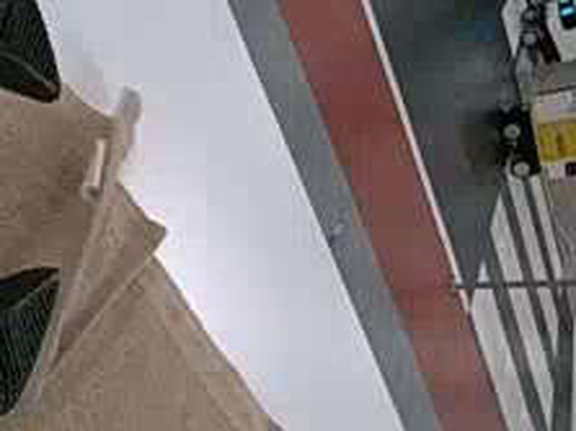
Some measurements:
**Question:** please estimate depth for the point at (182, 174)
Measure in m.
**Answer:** 0.41 m

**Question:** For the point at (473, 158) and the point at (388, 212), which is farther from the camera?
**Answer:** the point at (473, 158)

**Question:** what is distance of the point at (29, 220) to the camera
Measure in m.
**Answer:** 0.29 m

